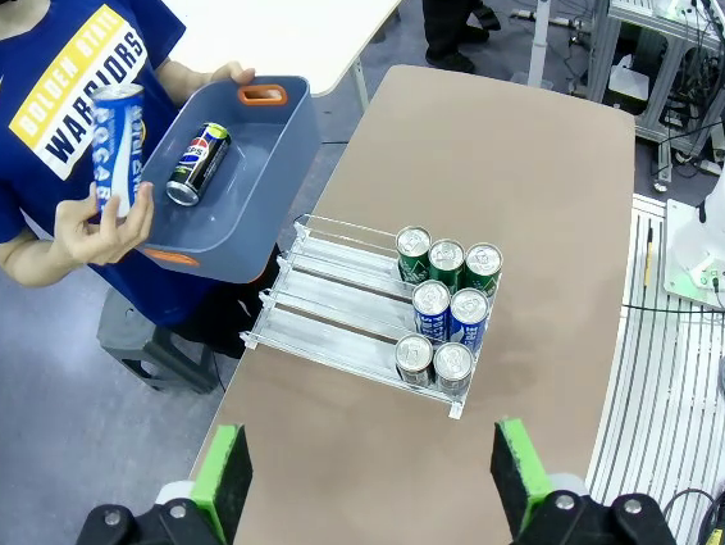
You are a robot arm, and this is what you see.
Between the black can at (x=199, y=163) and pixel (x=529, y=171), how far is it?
~61.2 centimetres.
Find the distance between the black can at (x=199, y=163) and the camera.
~59.3 centimetres.
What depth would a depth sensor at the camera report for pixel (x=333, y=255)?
~82.7 centimetres.
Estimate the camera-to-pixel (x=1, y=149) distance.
~45.6 centimetres.
